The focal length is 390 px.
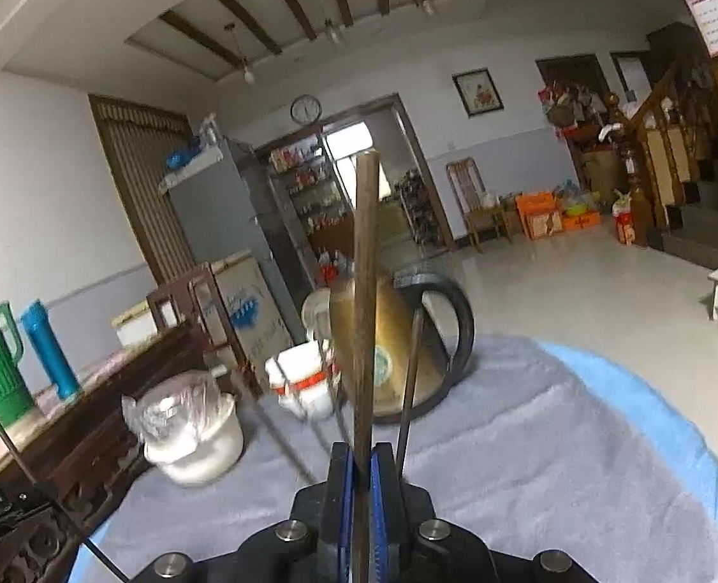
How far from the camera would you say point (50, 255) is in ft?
5.216

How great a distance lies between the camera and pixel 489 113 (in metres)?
4.290

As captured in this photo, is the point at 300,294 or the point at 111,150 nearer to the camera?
the point at 111,150

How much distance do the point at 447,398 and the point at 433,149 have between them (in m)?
4.416

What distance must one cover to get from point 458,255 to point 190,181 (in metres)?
2.910

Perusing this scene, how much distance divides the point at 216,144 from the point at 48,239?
1.581 m

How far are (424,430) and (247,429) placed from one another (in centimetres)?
36.5

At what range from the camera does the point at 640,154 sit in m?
2.292

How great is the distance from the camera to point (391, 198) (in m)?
5.092

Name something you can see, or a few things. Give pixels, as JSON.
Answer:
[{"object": "brass-coloured kettle", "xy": [401, 346]}]

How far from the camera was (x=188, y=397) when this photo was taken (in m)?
0.541

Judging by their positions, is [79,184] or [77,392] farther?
[79,184]

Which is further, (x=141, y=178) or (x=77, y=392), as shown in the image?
(x=141, y=178)

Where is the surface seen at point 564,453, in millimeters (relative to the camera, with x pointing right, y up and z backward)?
(221, -166, -351)

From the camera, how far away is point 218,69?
3379 millimetres

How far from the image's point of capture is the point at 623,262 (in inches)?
93.64

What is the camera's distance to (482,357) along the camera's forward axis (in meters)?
0.632

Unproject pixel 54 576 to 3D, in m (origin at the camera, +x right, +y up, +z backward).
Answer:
(-0.503, -0.435, -0.357)
